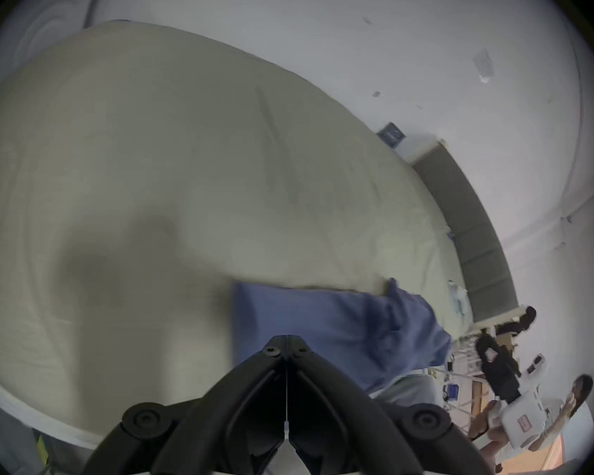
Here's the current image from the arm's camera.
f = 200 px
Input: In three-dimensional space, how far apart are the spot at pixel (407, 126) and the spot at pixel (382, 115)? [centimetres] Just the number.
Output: 22.1
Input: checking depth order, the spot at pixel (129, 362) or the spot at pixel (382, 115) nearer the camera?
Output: spot at pixel (129, 362)
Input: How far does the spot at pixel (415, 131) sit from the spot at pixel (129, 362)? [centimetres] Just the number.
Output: 162.3
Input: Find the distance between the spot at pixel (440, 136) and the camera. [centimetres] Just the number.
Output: 113.5
